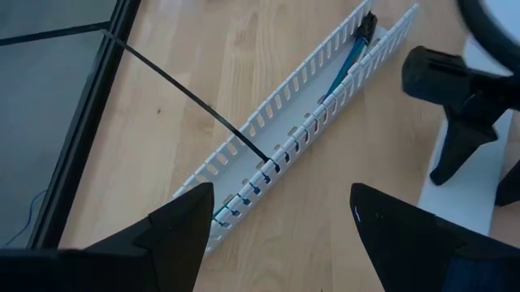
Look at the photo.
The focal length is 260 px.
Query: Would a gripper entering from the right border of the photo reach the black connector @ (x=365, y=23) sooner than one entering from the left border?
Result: Yes
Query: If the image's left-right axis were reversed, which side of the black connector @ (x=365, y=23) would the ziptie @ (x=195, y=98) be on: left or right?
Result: Right
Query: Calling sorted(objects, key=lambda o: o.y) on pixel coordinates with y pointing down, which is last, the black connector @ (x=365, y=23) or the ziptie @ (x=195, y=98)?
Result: The ziptie
